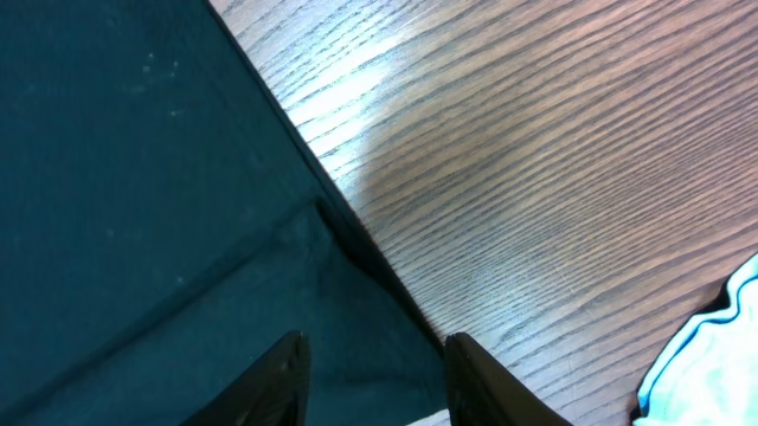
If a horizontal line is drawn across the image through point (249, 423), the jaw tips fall above it.
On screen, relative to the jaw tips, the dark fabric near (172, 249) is higher.
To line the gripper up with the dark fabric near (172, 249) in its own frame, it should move 11.2 centimeters left and 3.5 centimeters down.
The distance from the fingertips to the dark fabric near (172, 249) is 16.0 centimeters.
